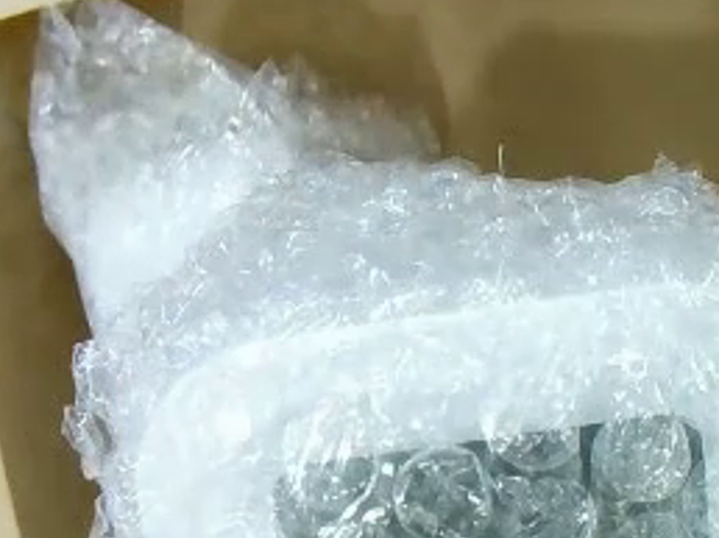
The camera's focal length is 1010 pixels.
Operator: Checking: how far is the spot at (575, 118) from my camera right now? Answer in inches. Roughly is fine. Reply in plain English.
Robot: 9 in, roughly.
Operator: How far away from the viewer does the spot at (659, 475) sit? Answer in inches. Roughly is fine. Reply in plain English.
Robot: Roughly 3 in.
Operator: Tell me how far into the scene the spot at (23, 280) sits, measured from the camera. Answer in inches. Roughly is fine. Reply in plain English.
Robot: I'd say 8 in.
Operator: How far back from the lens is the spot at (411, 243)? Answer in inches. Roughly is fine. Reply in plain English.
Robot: 4 in, roughly.
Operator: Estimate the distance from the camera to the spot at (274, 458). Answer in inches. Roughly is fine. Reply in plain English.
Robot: 3 in.
